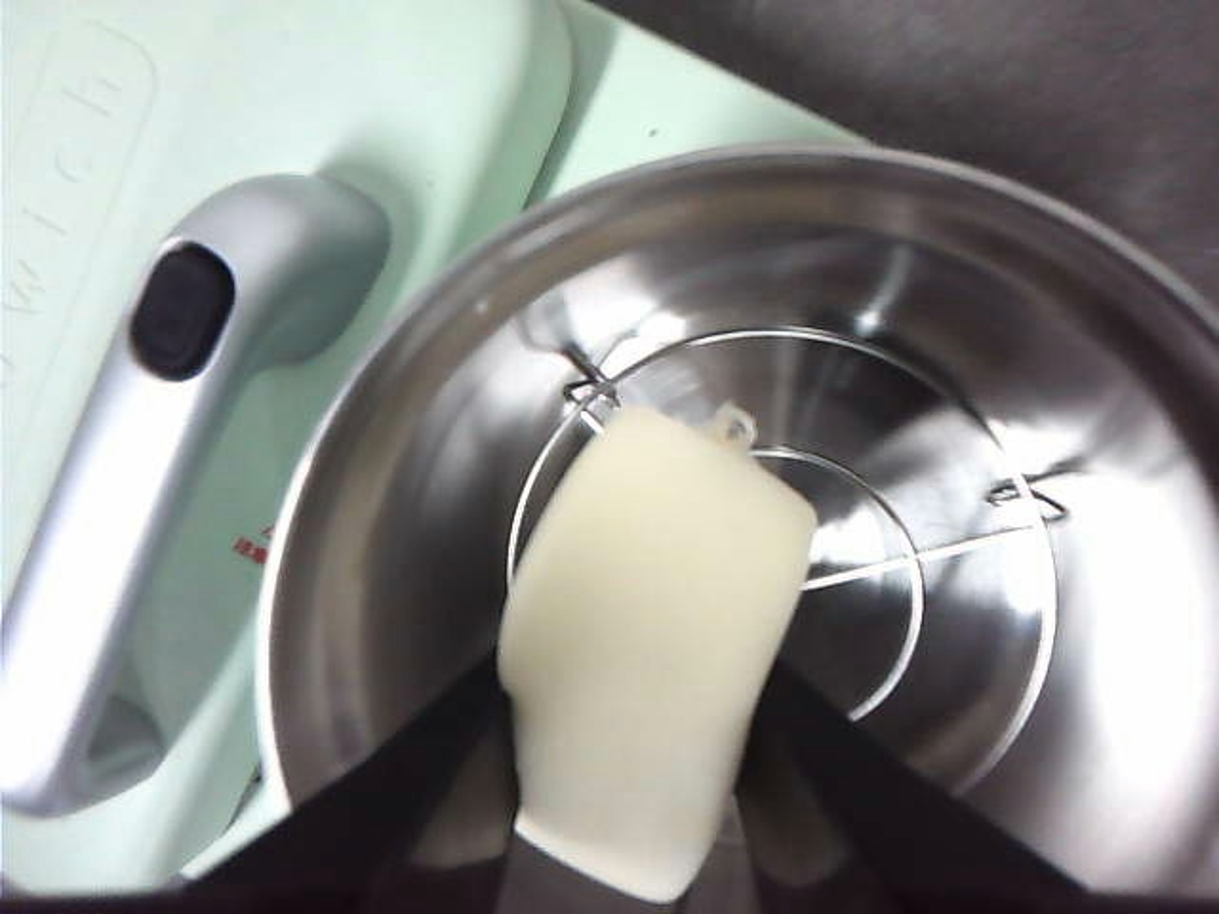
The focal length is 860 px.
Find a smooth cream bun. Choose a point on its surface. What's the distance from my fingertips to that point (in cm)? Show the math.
Where the fingertips would meet: at (631, 660), depth: about 12.3 cm
Smooth cream bun: at (648, 659), depth: about 10.1 cm
Ahead = object depth - fingertip depth = 10.1 - 12.3 = -2.2 cm
Right of the fingertips: about 0.2 cm
Down from the fingertips: about -0.5 cm
Total distance = sqrt(ahead^2 + right^2 + down^2) = sqrt((-2.2)^2 + 0.2^2 + (-0.5)^2) = 2.3 cm
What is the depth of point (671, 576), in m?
0.103
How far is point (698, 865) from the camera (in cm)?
10.3
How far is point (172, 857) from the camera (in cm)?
22.0
